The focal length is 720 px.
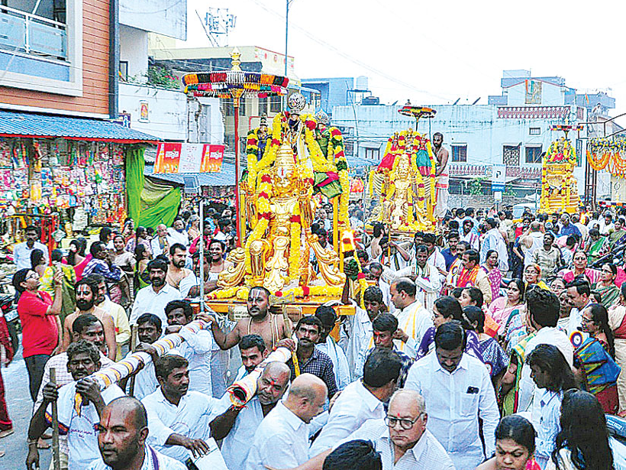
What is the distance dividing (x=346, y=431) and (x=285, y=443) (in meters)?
0.41

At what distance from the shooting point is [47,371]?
5066 millimetres

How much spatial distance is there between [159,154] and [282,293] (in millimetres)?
5496

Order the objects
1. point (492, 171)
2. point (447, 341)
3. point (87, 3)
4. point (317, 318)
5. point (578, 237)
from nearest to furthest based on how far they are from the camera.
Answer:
point (447, 341), point (317, 318), point (578, 237), point (87, 3), point (492, 171)

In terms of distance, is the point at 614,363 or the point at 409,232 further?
the point at 409,232

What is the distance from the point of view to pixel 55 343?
7.00 meters

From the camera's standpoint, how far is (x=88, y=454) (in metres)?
4.39

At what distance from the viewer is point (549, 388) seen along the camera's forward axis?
13.6ft

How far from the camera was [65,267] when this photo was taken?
8636 mm

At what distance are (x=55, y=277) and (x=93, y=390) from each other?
14.3ft

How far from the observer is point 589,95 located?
47.4m

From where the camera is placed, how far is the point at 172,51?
34339 millimetres

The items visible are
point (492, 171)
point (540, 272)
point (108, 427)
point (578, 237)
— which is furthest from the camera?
point (492, 171)

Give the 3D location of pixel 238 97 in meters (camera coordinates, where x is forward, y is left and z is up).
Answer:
(8.91, 0.91, 1.69)

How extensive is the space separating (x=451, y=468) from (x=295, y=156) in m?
5.71

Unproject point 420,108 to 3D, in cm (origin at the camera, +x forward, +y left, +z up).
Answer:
(1564, -234, 275)

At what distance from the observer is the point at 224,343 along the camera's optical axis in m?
6.56

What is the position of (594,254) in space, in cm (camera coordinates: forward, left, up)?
(1233, -489, -33)

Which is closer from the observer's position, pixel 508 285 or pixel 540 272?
pixel 508 285

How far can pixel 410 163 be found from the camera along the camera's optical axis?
15563 millimetres

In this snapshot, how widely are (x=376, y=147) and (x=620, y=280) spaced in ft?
102

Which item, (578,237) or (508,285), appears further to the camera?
(578,237)

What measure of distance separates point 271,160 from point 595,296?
3964 millimetres
